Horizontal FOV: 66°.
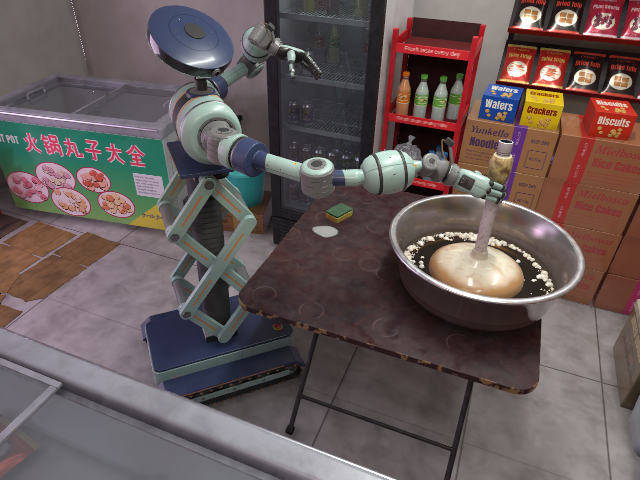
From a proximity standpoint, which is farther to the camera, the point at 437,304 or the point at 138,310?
the point at 138,310

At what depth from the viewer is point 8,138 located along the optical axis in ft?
9.944

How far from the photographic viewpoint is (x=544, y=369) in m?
2.339

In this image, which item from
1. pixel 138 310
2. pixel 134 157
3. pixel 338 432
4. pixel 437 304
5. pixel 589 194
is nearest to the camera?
pixel 437 304

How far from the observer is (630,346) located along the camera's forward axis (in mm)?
2225

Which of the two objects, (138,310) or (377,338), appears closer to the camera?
(377,338)

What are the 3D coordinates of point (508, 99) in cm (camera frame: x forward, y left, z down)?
(233.7, -90.0, -67.1)

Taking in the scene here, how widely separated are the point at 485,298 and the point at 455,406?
103.8 centimetres

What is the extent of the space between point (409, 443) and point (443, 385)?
1.170 feet

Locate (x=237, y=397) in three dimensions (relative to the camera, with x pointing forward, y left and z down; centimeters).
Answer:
(216.7, 36.5, 69.7)

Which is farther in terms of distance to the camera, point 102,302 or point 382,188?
point 102,302

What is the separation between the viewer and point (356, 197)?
6.836 feet

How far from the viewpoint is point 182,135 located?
1557mm

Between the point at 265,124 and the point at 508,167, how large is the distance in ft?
8.709

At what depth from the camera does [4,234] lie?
3144mm

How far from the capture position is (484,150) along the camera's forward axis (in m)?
2.486

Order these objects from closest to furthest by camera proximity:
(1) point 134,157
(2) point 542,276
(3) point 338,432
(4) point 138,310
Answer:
(2) point 542,276
(3) point 338,432
(4) point 138,310
(1) point 134,157

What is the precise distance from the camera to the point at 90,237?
10.294 feet

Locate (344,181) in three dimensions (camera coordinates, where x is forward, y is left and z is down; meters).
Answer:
(1.352, -0.068, -0.162)

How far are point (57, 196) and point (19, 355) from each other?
223.6 cm

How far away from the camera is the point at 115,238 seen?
123.69 inches

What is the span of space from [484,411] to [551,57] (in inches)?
75.80

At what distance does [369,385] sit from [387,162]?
1.265 metres
